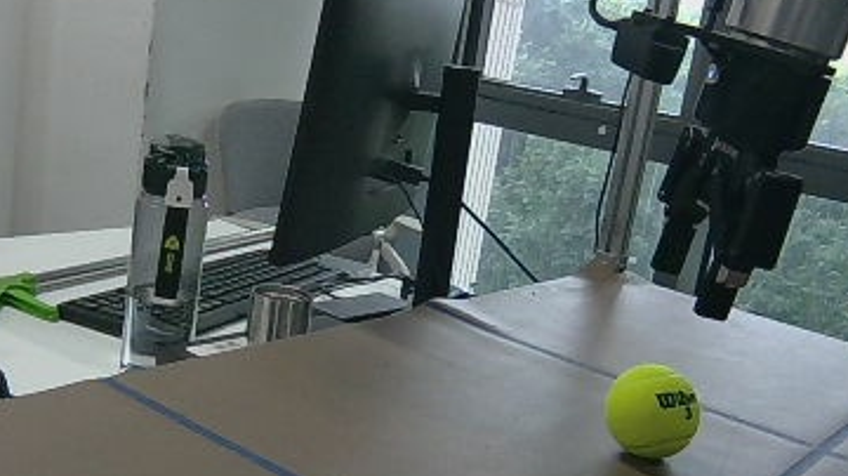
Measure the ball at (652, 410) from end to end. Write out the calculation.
True size ≈ 6.7 cm
Edges: (619, 377), (687, 445)
Size in pixels = √((687 − 619)² + (445 − 377)²) = 96 px
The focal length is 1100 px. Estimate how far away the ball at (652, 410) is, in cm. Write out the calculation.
Depth = focal length × true size / size in pixels = 1100 × 6.7 / 96 = 76.8 cm
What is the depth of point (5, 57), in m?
2.563
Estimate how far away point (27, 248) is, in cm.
146.0
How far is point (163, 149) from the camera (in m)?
1.027
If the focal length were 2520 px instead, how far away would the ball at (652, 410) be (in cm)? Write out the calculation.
Depth = focal length × true size / size in pixels = 2520 × 6.7 / 96 = 175.9 cm
